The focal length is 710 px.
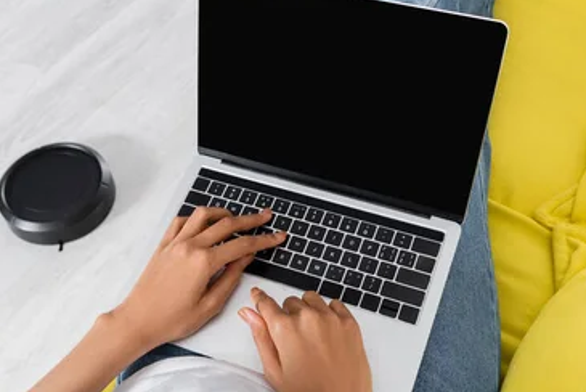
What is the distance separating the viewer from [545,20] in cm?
108

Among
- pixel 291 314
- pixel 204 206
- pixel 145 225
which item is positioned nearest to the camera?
pixel 291 314

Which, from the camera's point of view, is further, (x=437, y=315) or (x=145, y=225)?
(x=145, y=225)

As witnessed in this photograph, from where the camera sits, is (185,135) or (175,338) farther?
(185,135)

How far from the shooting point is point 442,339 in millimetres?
800

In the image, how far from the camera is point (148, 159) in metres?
1.45

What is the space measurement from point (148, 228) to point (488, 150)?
68cm

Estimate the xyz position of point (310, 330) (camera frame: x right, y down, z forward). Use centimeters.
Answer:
(2, 13, 70)

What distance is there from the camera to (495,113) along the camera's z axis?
40.0 inches

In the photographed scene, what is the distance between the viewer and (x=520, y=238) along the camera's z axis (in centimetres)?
93

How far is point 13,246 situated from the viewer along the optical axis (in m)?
1.33

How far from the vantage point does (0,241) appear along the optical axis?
1.34 m

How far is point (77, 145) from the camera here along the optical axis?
136 cm

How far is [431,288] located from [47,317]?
2.48 ft

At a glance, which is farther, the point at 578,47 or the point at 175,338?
the point at 578,47

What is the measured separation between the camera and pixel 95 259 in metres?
1.32

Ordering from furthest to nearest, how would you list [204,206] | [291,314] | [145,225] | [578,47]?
[145,225]
[578,47]
[204,206]
[291,314]

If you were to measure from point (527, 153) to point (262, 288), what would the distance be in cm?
42

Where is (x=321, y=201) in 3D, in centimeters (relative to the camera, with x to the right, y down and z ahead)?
(4, 1, 87)

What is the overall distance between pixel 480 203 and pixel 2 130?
105 centimetres

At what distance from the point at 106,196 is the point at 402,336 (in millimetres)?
746

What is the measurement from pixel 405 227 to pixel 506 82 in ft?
1.09

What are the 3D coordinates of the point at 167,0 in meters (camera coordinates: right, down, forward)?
(-0.30, -0.47, 1.72)
